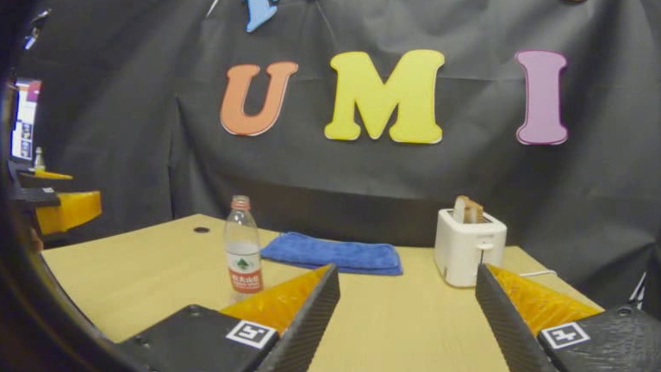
estimated 3D distance, pixel (240, 215) to pixel (190, 89): 93.2 centimeters
depth reading for pixel (583, 118): 47.8 centimeters
farther from viewpoint pixel (474, 341) vs pixel (518, 175): pixel (518, 175)
pixel (190, 89) vs pixel (468, 136) nearer: pixel (468, 136)
measured depth of pixel (302, 260): 68.1 centimeters
